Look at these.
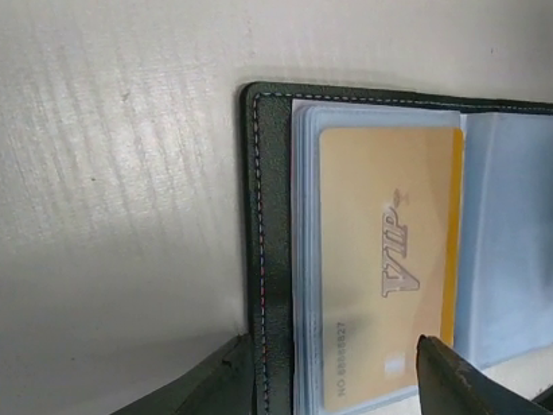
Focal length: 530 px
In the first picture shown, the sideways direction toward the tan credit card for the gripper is right.
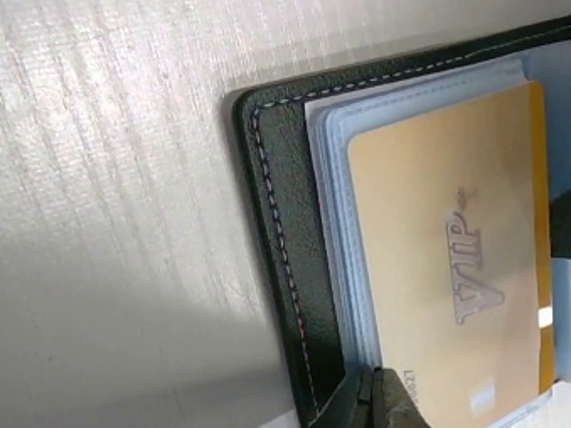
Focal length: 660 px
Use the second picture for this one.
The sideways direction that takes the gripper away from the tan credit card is left.
